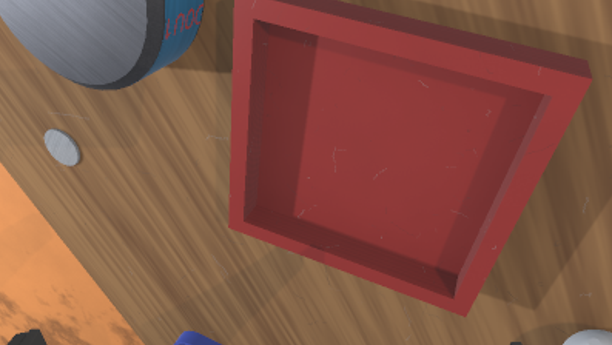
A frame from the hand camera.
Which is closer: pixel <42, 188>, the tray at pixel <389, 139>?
tray at pixel <389, 139>
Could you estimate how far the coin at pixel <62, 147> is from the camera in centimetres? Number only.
27.3
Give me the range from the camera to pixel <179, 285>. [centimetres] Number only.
30.6
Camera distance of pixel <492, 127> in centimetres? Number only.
17.1
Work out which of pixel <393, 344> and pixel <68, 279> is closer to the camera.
pixel <393, 344>
